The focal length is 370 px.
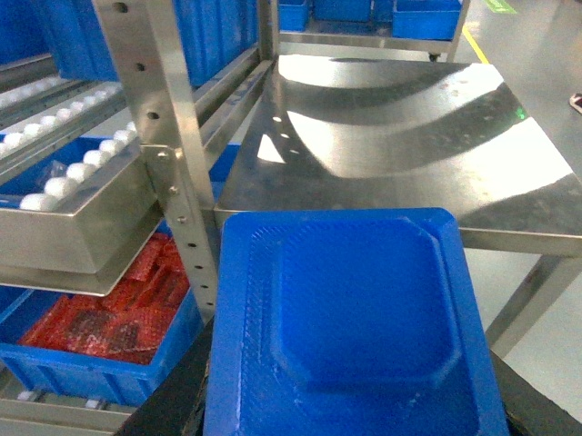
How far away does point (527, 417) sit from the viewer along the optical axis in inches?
2.44

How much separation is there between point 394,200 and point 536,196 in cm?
21.1

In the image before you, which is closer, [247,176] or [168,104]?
[168,104]

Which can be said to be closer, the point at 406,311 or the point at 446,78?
the point at 406,311

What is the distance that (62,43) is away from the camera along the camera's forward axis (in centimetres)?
70.1

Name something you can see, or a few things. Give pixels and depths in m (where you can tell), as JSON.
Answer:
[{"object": "blue bin", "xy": [90, 364], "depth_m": 0.628}, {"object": "roller level", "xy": [64, 177]}]

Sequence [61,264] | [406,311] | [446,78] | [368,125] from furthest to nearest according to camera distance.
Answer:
1. [446,78]
2. [368,125]
3. [61,264]
4. [406,311]

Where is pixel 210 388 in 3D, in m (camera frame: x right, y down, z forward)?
(-0.015, 0.027, 0.061)

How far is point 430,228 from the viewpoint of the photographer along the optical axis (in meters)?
0.068

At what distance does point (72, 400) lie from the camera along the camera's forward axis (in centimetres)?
74.0

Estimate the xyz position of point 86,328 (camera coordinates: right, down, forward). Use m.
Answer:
(-0.449, 0.214, 0.770)

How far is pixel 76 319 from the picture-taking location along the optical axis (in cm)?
78.1

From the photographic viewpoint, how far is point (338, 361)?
2.40 inches

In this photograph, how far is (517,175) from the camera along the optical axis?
0.576 metres

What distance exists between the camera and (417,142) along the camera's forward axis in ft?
2.138

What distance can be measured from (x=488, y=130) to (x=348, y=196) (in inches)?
13.49

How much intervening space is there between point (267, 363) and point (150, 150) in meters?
0.386

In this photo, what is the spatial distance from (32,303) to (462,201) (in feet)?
2.767
